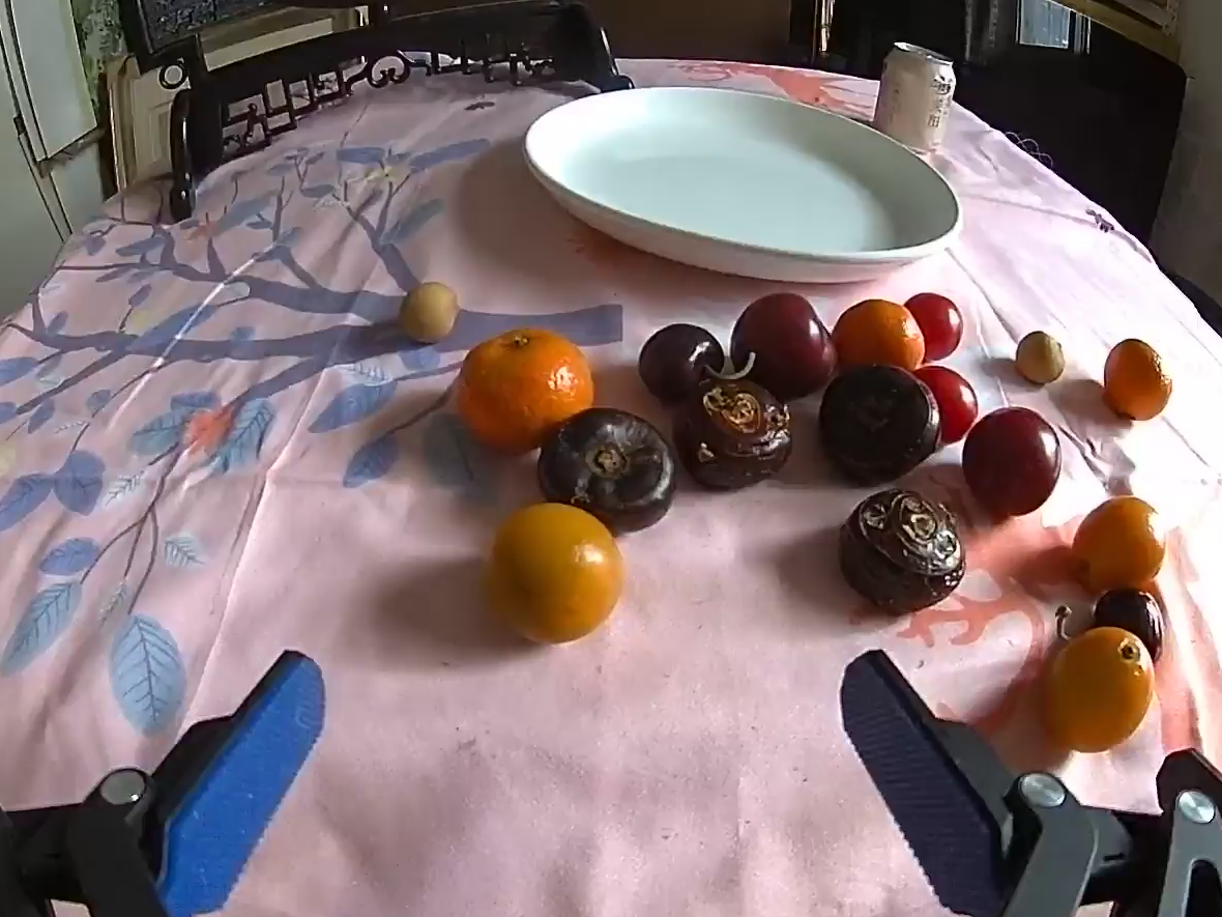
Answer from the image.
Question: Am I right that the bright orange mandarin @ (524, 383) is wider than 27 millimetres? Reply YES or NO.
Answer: YES

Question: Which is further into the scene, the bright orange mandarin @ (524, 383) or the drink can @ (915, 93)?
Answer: Between the drink can @ (915, 93) and the bright orange mandarin @ (524, 383), the one that lies farther from the camera is the drink can.

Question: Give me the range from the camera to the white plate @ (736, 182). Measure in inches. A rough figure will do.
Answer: In camera coordinates, the white plate @ (736, 182) has a depth of 14 inches.

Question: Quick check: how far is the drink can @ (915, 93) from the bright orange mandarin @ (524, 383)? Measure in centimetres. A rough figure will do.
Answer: The drink can @ (915, 93) and the bright orange mandarin @ (524, 383) sit about 46 centimetres from each other.

